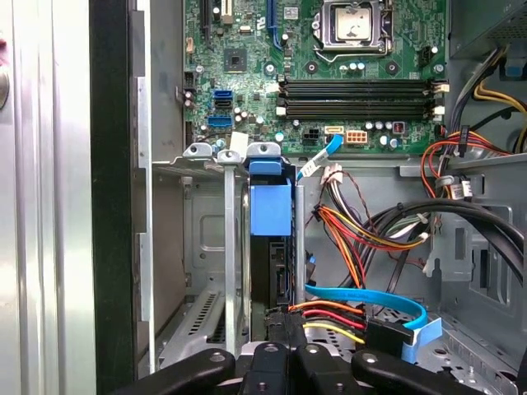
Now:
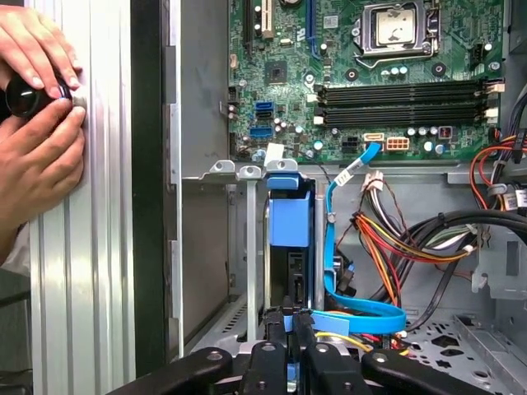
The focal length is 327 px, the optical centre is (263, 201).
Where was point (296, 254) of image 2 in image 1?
[277, 244]
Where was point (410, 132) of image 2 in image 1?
[368, 125]
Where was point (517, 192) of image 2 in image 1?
[463, 182]
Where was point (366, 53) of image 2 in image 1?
[325, 47]
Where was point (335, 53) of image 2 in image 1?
[295, 45]
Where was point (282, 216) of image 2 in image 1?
[263, 204]
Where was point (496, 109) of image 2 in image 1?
[442, 107]
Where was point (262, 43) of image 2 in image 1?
[220, 28]
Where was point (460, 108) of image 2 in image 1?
[411, 105]
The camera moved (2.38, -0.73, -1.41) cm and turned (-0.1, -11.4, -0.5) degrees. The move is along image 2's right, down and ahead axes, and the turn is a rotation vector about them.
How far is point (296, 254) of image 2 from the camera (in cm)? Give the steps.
Match in image 1: (277, 244)
Lens distortion: small
Without the rotation = (277, 244) rotated by (0.1, 11.4, 0.5) degrees = (343, 245)
Disparity in x = 343 - 296 = 47 px
Pixels from centre = 343 - 263 = 80 px
Depth = (focal length * move right - pixels from centre * move ahead) / disparity = (327 * 2.38 - 80 * (-1.41)) / 47 = (778.26 - (-112.8)) / 47 = 891.06 / 47 = 19.0 cm
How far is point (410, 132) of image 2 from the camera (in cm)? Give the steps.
Match in image 1: (368, 125)
Lens distortion: small
Without the rotation = (368, 125) rotated by (0.1, 11.4, 0.5) degrees = (447, 119)
Disparity in x = 447 - 410 = 37 px
Pixels from centre = 447 - 263 = 184 px
Depth = (focal length * move right - pixels from centre * move ahead) / disparity = (327 * 2.38 - 184 * (-1.41)) / 37 = (778.26 - (-259.44)) / 37 = 1037.7 / 37 = 28.0 cm
